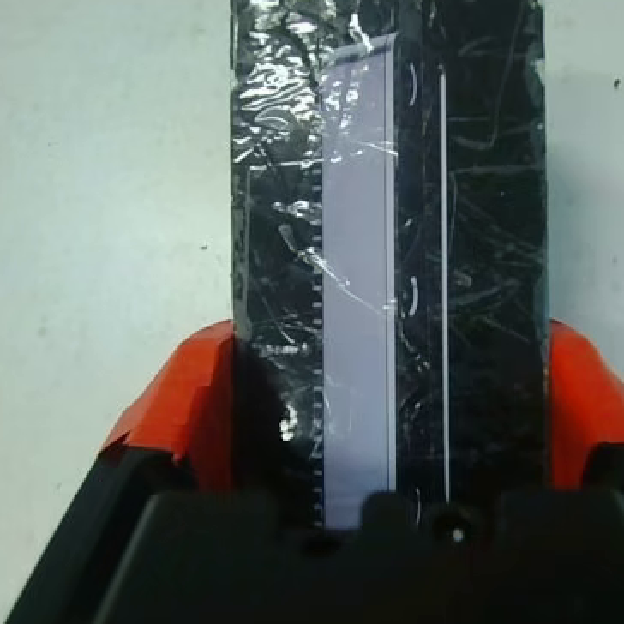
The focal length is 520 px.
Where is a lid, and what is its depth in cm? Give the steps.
Location: (384, 203)
Edge pixels: (233, 246), (543, 240)
Apparent span = sqrt((543 - 233)^2 + (246 - 240)^2) = 310 px
Actual span: about 6.3 cm
Depth = focal length * actual span / apparent span = 520 * 6.3 / 310 = 10.6 cm
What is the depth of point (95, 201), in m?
0.184
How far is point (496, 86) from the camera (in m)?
0.101
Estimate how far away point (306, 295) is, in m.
0.106
